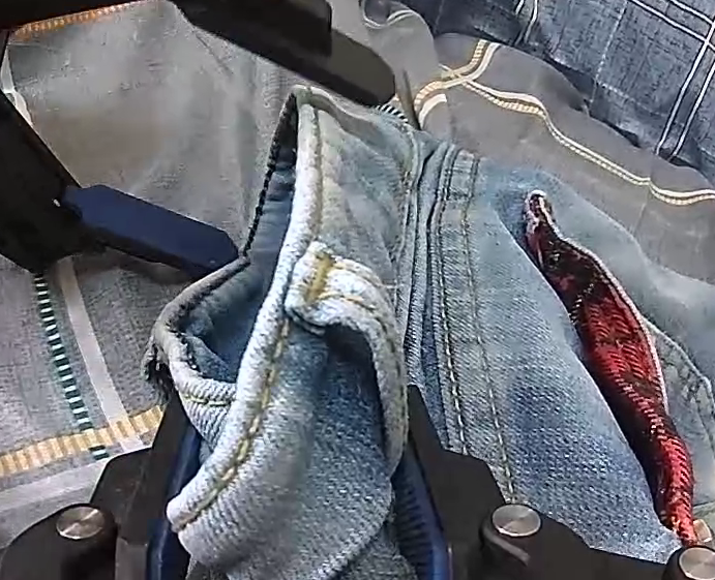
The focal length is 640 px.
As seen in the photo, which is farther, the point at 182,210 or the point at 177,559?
the point at 182,210

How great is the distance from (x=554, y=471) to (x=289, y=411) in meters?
0.064

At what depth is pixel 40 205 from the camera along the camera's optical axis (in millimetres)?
147

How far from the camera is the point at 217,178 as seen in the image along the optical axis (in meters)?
0.230

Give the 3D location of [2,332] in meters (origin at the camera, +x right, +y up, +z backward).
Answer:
(-0.093, -0.013, -0.149)

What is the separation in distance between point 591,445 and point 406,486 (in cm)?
5.1

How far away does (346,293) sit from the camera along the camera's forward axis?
0.095 m

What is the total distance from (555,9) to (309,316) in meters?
0.432

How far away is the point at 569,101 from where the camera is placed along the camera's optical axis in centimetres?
43.1

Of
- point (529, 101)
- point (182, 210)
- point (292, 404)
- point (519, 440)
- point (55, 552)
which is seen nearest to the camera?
point (55, 552)

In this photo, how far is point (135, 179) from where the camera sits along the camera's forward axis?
0.216m

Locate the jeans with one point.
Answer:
(539, 355)

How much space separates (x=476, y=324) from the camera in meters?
0.137

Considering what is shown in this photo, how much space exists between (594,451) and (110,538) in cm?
9.6

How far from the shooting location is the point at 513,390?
0.130 m

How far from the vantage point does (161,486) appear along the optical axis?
8.7 centimetres

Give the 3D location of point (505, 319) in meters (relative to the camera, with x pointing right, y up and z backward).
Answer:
(0.033, -0.007, -0.139)

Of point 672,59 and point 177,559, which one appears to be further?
point 672,59
